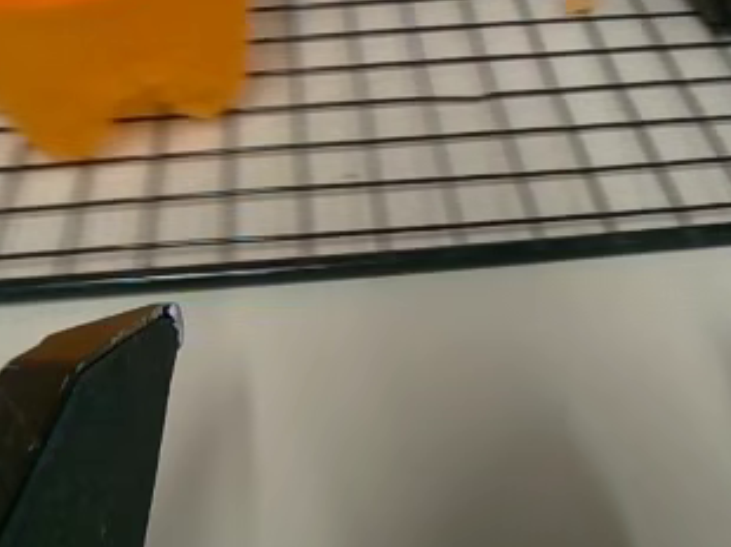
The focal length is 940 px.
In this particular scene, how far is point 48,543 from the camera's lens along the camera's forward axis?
0.070m

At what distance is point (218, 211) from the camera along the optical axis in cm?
17.1

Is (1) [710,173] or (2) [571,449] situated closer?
(2) [571,449]

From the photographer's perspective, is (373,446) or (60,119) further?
(60,119)

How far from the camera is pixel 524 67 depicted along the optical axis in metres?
0.194

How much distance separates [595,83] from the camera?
18.9cm

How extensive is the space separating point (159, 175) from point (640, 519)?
0.105 m

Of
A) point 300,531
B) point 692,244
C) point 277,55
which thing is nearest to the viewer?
point 300,531

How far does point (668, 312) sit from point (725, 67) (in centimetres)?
6.7

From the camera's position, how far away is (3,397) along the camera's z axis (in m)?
0.078

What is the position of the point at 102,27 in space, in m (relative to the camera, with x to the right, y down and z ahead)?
(-0.043, -0.040, 0.154)

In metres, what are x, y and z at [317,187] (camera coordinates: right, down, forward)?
(-0.009, -0.016, 0.173)

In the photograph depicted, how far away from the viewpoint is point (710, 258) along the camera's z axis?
6.24 inches

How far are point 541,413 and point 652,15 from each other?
108 mm

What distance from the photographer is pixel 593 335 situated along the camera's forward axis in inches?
5.95

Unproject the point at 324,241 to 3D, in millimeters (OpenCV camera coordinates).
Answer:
(-7, -6, 164)

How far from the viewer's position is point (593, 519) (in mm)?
127

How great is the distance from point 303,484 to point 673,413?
0.186 ft

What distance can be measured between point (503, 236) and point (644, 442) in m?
0.044

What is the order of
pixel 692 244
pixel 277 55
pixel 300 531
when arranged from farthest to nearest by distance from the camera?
pixel 277 55, pixel 692 244, pixel 300 531

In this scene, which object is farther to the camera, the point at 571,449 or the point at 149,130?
the point at 149,130

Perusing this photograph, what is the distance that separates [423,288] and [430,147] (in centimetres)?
3.3

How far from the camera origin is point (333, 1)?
21.5 centimetres
